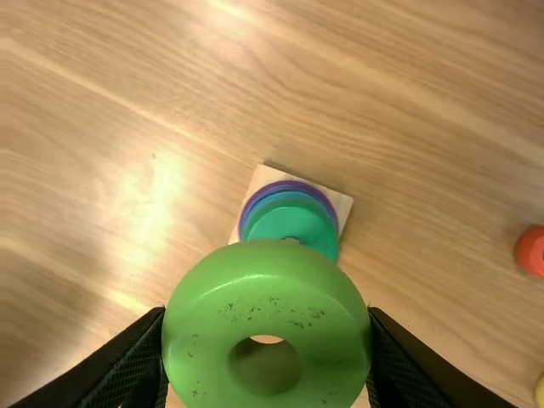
Along the viewing direction, how far away is the spot at column 239, row 99, in inches? A rough figure will do.
Answer:
11 inches
Depth estimate for the spot at column 128, row 297, please. Measure in inches. A rough figure will do.
Answer:
12 inches
How far is the spot at column 292, row 247 from where the picture was taken, in inches? A rough figure will do.
Answer:
3 inches
Give the depth of the spot at column 79, row 206 relative to the camera. Measure in inches. A rough figure will do.
Answer:
12 inches
